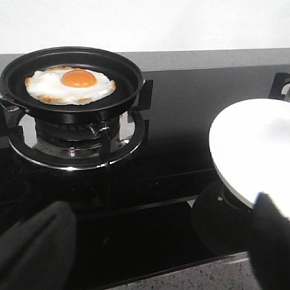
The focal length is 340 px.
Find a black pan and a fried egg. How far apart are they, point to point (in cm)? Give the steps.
Black pan: at (126, 77), depth ≈ 45.2 cm
Fried egg: at (71, 83), depth ≈ 42.2 cm
Offset across the image ≈ 6.5 cm
Depth offset = 45.2 - 42.2 = 3.0 cm
Distance = √(offset across the image² + depth offset²) = √(6.5² + 3.0²) = 7.2 cm
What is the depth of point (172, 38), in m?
0.732
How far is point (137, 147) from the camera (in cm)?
45.1
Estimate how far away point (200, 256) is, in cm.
33.4
